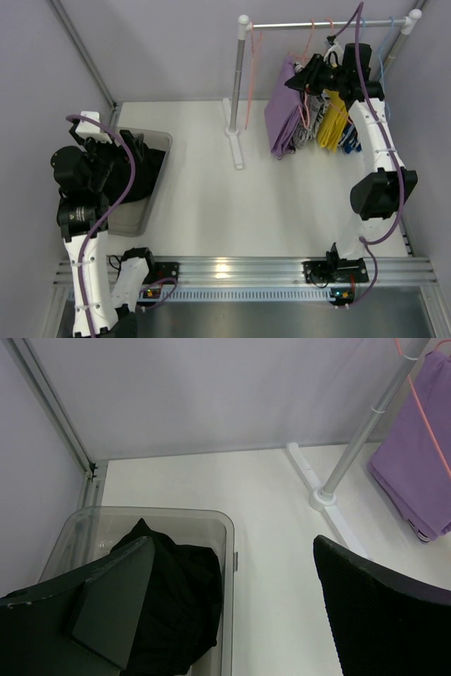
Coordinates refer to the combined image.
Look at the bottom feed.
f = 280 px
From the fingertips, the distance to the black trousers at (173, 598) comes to 318 millimeters.
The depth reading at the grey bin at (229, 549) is 474 millimeters.
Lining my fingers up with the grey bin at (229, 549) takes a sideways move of 2 millimeters left.
